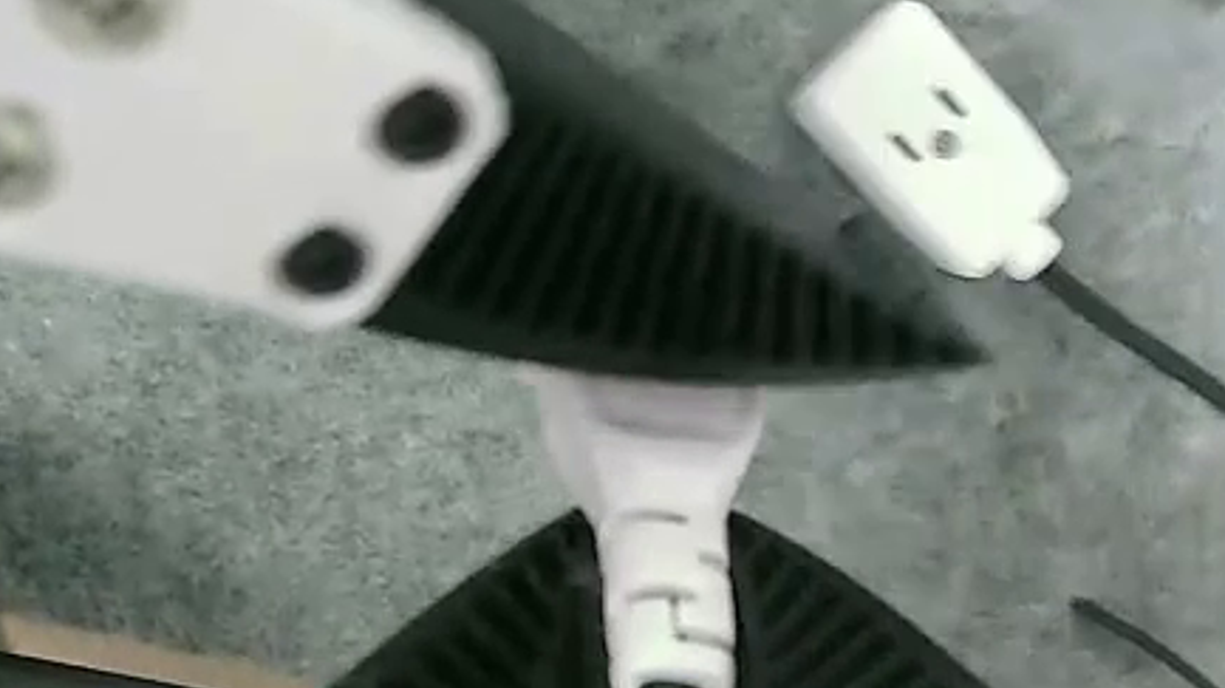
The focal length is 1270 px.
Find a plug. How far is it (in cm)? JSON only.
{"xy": [912, 120], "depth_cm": 24.5}
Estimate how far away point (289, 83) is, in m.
0.075
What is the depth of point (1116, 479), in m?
0.292
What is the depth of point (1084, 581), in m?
0.294
